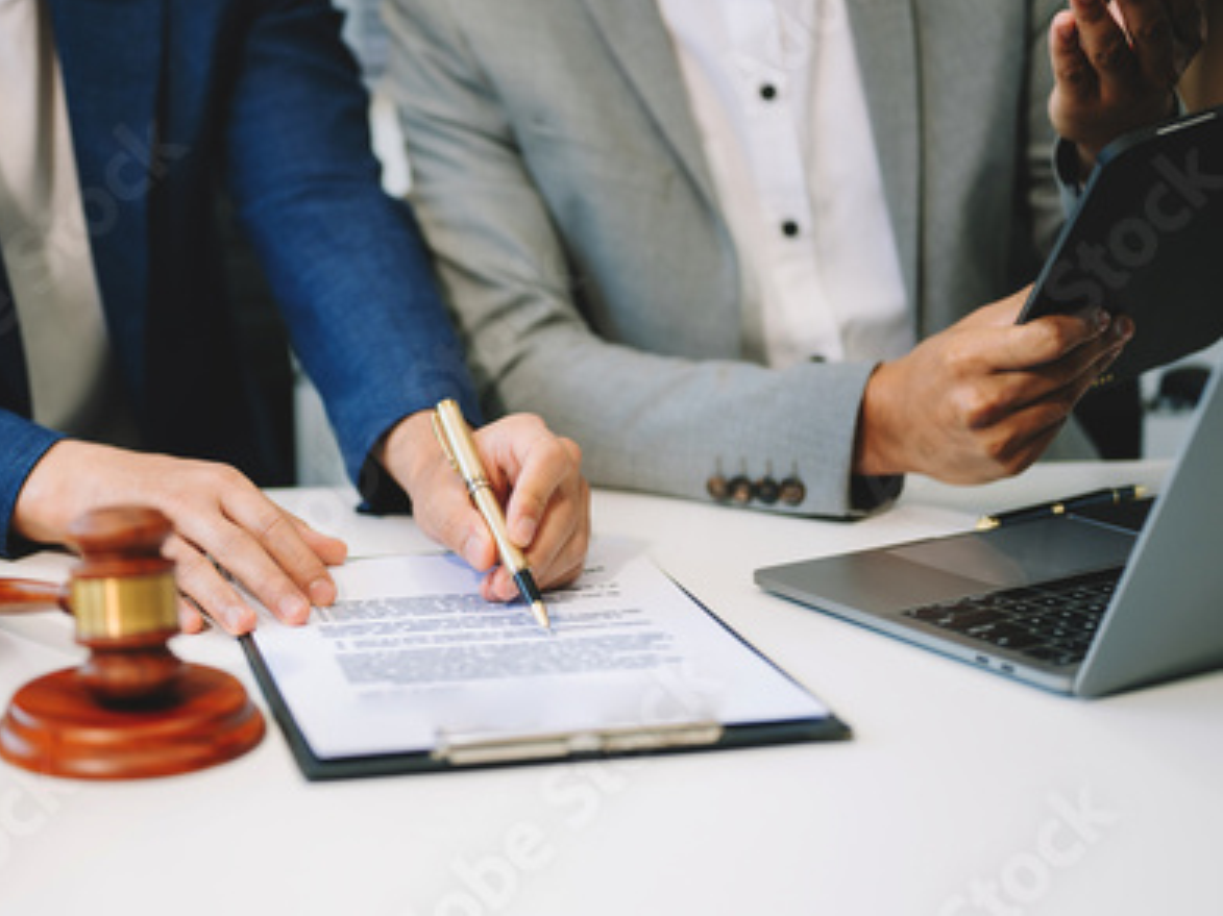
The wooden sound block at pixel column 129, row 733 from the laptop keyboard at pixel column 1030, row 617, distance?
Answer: 0.407 metres.
